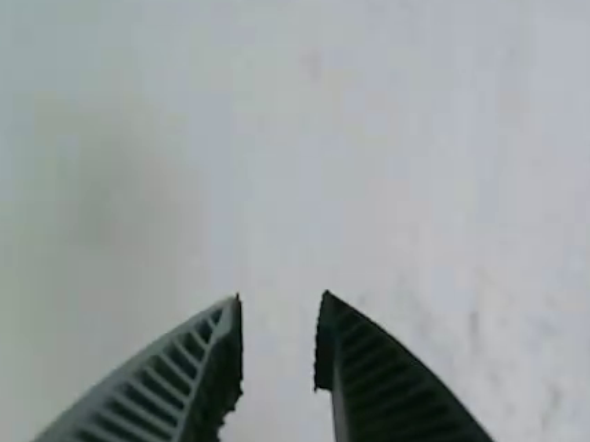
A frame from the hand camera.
Give the depth of the spot at (x=404, y=212) relative to the camera.
[A] 36cm
[B] 17cm
[C] 4cm
[D] 8cm
Answer:
[A] 36cm
Which is nearer in depth, the spot at (x=377, y=70) or the spot at (x=163, y=347)?
[A] the spot at (x=377, y=70)
[B] the spot at (x=163, y=347)
Answer:
[B] the spot at (x=163, y=347)
Give me the range from the camera to the spot at (x=528, y=88).
[A] 36cm
[B] 54cm
Answer:
[A] 36cm
Report the depth value at the spot at (x=173, y=295).
[A] 24cm
[B] 38cm
[C] 16cm
Answer:
[B] 38cm
Find the depth of the spot at (x=117, y=304).
[A] 39cm
[B] 26cm
Answer:
[A] 39cm
Quick one: depth of the spot at (x=37, y=395)?
[A] 20cm
[B] 74cm
[C] 38cm
Answer:
[C] 38cm
